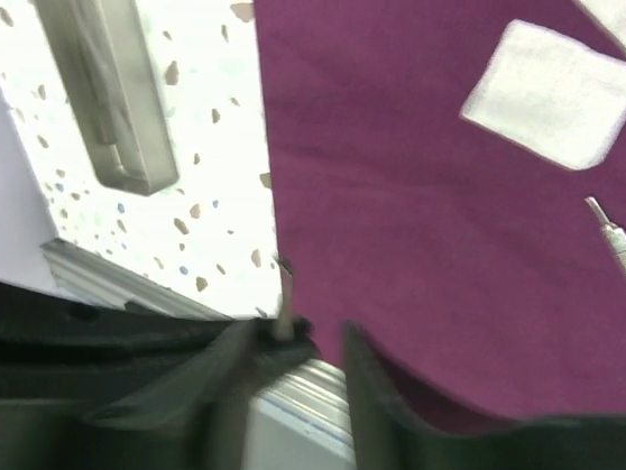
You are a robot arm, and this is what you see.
If the cloth at pixel (431,232) is the target, which direction of camera turn would correct the aim, left or right? Right
If this photo were mirrored side-to-side, on which side of centre would the cloth at pixel (431,232) be: right or left? Left
